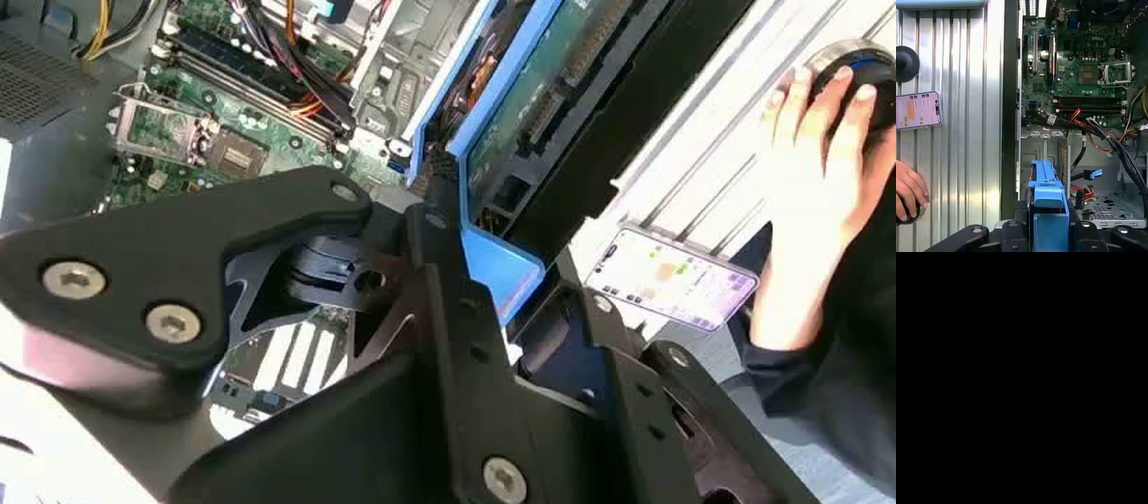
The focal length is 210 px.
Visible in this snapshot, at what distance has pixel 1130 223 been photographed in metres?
0.30

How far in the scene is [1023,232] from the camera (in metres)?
0.10

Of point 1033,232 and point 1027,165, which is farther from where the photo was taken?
point 1027,165

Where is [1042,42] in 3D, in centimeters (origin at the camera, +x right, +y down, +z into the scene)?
(4.6, -18.4, 46.1)

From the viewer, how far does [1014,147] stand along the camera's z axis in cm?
30.2

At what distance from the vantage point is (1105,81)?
0.45m

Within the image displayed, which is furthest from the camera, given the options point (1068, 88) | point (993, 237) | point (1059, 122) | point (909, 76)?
point (909, 76)

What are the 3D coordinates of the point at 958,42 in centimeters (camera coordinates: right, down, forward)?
(-14.8, -19.4, 49.0)

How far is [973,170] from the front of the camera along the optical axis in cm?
47.8

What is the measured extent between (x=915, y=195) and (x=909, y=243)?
12.4cm

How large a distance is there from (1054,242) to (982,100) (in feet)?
1.33

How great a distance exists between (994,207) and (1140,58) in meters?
0.44

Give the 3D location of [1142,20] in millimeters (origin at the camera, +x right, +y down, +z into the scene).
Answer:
(239, -209, 399)

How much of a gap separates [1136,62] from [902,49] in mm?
519

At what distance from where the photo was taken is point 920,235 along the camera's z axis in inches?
18.87

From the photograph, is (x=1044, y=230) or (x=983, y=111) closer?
(x=1044, y=230)

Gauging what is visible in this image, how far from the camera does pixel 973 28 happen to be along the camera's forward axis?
0.49 meters

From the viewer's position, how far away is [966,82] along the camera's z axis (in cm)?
48.6

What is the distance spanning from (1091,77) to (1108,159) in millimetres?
187

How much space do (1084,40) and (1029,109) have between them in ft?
0.68

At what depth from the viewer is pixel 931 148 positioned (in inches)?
19.10

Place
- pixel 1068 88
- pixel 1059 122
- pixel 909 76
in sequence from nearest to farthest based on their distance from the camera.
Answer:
pixel 1059 122
pixel 1068 88
pixel 909 76
